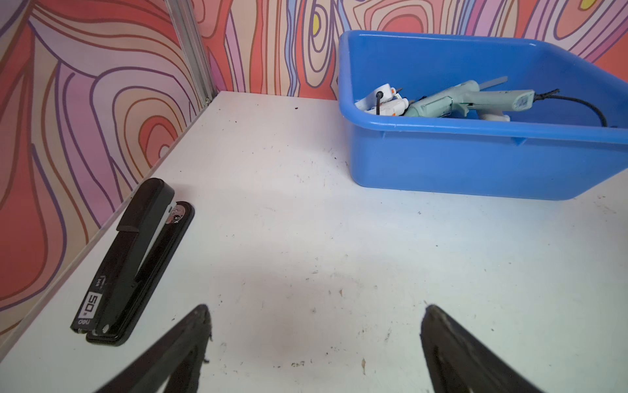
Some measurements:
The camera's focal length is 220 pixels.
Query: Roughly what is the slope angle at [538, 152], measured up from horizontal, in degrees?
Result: 79
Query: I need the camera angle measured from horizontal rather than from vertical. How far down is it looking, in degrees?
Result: 49
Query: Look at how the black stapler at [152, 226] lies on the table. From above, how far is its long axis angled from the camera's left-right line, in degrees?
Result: 84
